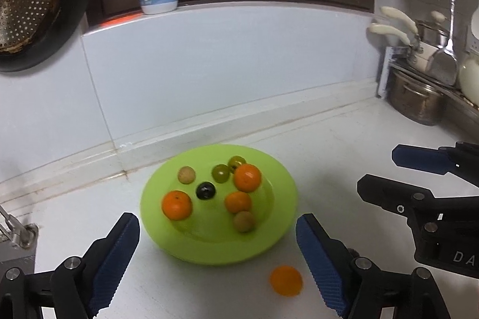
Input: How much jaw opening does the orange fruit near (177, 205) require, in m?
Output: approximately 0.040 m
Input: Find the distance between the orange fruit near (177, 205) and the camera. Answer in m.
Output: approximately 0.285 m
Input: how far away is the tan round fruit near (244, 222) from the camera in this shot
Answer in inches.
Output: approximately 10.6 in
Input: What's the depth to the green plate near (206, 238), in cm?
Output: approximately 27.6 cm
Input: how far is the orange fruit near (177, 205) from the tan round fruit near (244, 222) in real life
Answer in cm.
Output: approximately 8.6 cm
